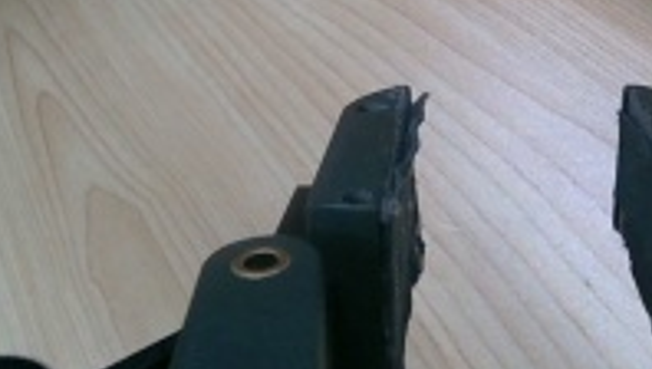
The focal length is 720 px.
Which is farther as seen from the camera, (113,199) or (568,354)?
(113,199)

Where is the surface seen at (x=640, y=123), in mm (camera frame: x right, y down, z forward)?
(40, -8, 87)

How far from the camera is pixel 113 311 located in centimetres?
23.3

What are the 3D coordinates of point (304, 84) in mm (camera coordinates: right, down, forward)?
(-6, -34, 242)

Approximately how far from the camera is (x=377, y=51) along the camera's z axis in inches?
9.25

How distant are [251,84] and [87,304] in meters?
0.085

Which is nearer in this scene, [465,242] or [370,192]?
[370,192]

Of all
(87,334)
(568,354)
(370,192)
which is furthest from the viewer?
(87,334)

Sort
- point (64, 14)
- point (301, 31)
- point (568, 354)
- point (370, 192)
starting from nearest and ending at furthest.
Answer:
1. point (370, 192)
2. point (568, 354)
3. point (301, 31)
4. point (64, 14)

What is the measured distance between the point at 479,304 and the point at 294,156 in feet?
0.257

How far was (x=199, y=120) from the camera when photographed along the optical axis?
0.255 m

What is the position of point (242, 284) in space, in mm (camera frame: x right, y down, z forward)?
(-7, 9, 72)

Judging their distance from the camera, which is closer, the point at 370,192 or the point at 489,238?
the point at 370,192

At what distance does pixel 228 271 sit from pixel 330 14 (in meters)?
0.191

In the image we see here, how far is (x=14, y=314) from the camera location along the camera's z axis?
250 mm

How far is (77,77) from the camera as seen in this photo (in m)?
0.294

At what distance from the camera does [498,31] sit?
0.217 metres

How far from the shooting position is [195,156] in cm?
24.8

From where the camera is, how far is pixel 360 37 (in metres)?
0.241

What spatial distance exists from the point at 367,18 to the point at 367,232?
0.179 metres

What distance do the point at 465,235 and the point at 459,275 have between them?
0.036 feet

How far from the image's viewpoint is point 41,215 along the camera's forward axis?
0.872ft

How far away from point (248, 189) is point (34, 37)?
5.63 inches
